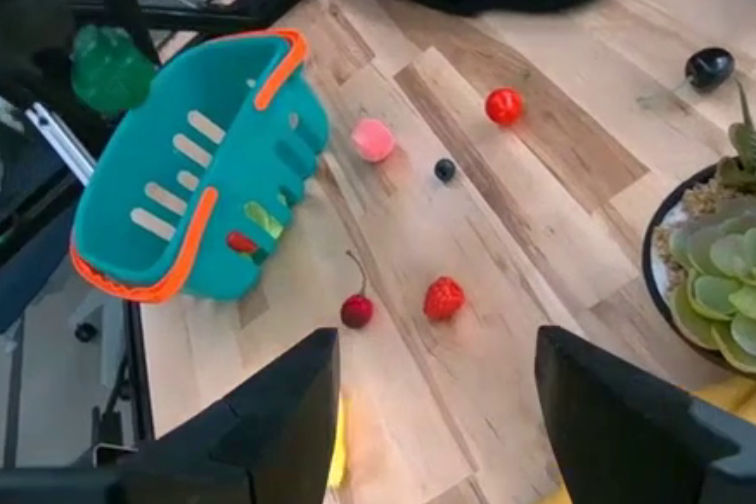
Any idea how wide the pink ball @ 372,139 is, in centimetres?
About 3.5 centimetres, judging by the image.
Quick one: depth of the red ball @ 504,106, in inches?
15.3 inches, roughly.
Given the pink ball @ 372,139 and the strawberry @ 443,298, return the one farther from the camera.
The pink ball, I'd say.
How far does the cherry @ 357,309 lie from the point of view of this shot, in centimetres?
Estimated at 38.0 centimetres.
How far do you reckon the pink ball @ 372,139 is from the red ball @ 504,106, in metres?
The distance is about 0.105 metres.
